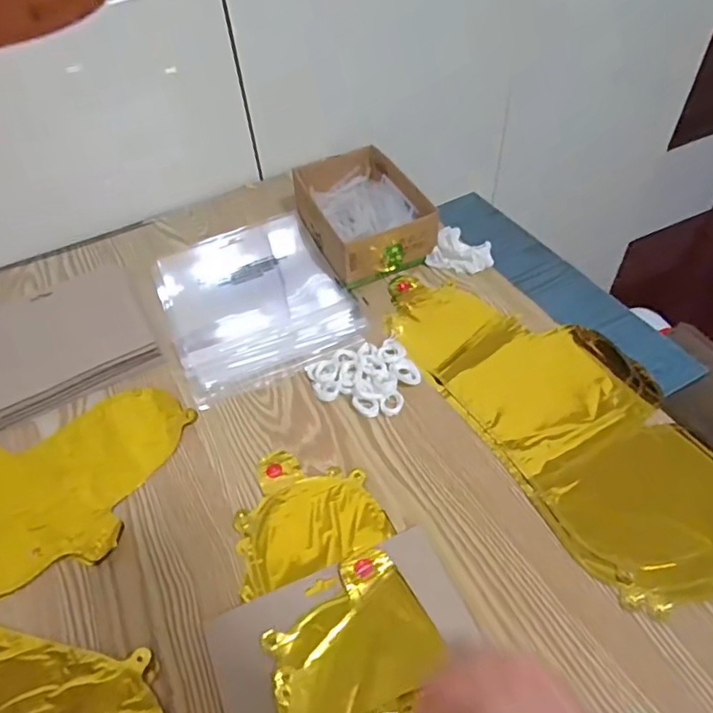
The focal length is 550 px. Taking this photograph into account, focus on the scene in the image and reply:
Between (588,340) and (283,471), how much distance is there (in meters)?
0.36

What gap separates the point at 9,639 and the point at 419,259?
562 millimetres

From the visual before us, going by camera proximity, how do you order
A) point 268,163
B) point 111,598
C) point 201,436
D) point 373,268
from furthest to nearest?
point 268,163 → point 373,268 → point 201,436 → point 111,598

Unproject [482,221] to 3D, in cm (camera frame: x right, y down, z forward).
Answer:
(18.2, -19.6, 80.8)

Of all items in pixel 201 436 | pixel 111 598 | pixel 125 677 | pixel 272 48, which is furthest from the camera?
pixel 272 48

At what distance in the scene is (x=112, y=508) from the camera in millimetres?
495

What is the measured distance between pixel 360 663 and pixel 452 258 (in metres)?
0.47

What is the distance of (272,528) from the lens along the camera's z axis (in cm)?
47.4

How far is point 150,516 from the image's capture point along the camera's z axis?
0.49m

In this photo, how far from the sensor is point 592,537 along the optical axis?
464 millimetres

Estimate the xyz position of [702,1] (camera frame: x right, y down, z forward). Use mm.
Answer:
(655, -675, 1082)

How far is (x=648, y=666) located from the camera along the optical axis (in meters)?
0.40

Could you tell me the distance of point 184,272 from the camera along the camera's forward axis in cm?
70.1

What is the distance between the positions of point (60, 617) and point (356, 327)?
397 millimetres

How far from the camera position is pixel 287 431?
0.54 m

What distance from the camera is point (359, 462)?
1.701 ft

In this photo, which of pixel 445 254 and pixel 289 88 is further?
pixel 289 88

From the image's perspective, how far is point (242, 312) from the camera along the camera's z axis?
26.18 inches

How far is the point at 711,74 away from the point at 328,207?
1821 millimetres

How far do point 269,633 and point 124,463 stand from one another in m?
0.22

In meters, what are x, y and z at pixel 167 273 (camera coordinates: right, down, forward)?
(-0.243, -0.107, 0.699)

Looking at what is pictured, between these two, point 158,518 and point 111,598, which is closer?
point 111,598

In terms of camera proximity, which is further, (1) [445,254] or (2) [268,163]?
(2) [268,163]
